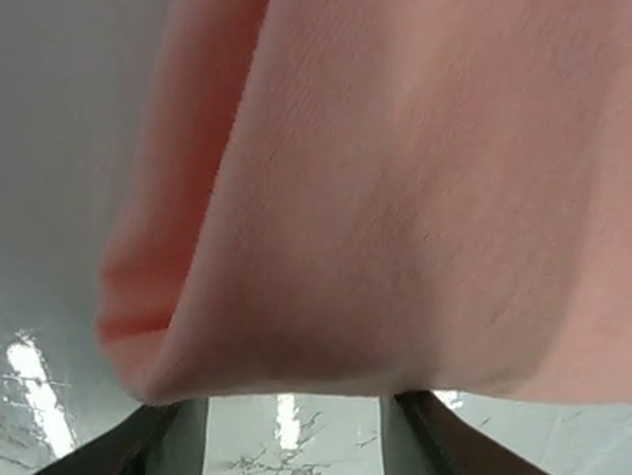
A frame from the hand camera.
- camera depth of the surface at (221,274) (inches): 3.8
- camera-nearest of the surface at (389,198) and the surface at (540,270): surface at (389,198)
- the surface at (286,430) range from camera (inches): 6.6
- the surface at (286,430) to the surface at (389,198) dist (inches): 3.4
- sensor-to-surface at (536,263) distance (inches): 4.8
- point-to-point distance the surface at (445,260)–the surface at (536,263) (inches): 0.8
